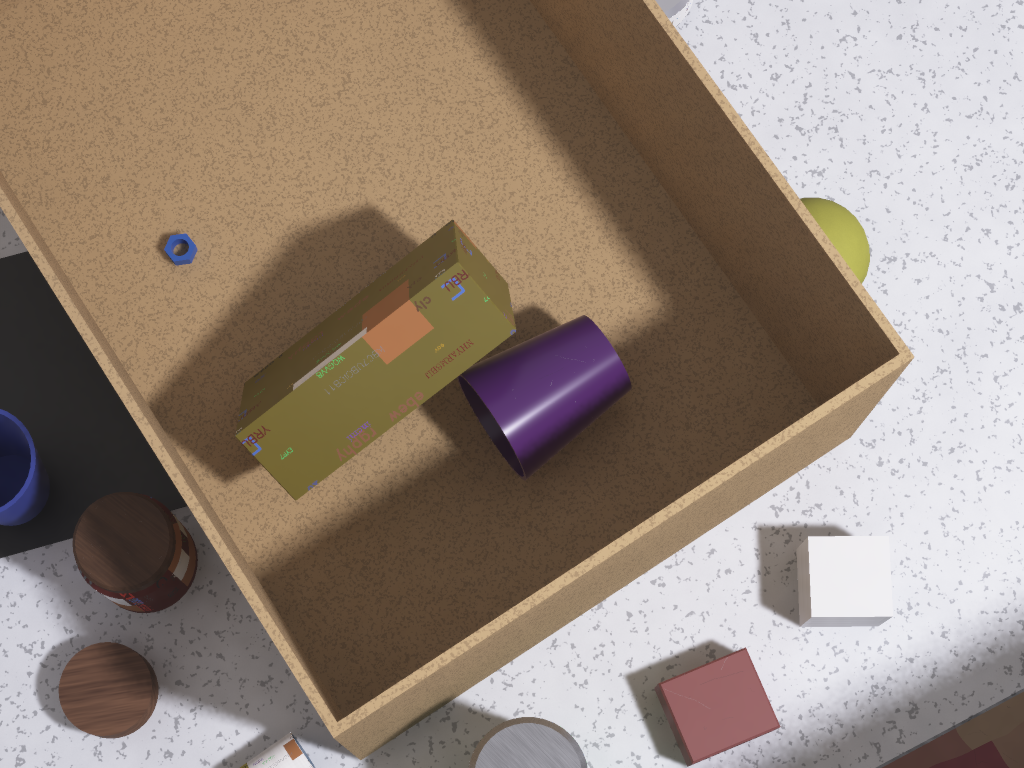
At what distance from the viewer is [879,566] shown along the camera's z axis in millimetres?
1301

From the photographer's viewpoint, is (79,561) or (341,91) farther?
(341,91)

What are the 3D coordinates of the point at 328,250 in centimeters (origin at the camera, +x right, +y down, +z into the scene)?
(-12.9, -9.4, 140.3)

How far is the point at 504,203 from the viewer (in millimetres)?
1412

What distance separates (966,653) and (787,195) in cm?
36.1

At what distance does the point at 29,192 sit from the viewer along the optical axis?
1413 mm

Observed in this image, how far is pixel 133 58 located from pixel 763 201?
492 millimetres

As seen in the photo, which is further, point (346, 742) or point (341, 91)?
point (341, 91)

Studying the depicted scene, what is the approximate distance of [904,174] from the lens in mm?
1422

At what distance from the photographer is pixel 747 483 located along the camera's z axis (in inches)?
48.49

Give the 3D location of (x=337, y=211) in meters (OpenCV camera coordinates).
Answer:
(-0.124, -0.122, 1.410)

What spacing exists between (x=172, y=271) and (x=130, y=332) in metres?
0.052

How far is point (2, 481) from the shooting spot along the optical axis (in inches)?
53.53

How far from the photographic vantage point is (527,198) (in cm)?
141.3

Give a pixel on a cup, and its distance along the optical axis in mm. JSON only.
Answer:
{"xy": [545, 392], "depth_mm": 1298}

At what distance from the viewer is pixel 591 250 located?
1404 mm

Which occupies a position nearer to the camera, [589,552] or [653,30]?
[653,30]

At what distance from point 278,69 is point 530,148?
0.191 meters
